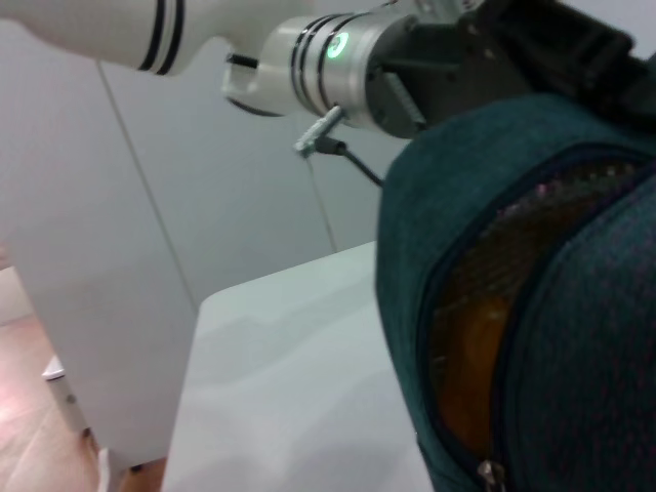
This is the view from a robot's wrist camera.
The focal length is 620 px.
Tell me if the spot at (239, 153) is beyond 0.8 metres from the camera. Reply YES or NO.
YES
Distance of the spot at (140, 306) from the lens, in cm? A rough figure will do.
About 154 centimetres
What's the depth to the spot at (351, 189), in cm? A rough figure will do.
About 144 centimetres
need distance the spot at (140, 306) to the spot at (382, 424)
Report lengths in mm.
About 1260 millimetres
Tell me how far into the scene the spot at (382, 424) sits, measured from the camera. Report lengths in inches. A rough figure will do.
About 15 inches
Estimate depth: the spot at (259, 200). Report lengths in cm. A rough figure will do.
About 145 centimetres
